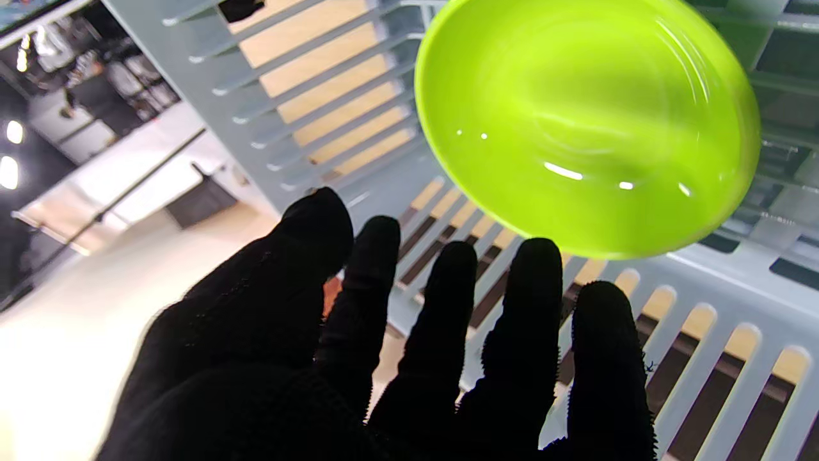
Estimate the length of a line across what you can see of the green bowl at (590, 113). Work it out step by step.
Real span ≈ 14.5 cm
Opposite edges: (423, 129), (759, 129)
Span in pixels = 759 − 423 = 336 px
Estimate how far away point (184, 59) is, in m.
0.199
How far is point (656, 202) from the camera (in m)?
0.163
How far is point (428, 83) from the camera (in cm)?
19.1
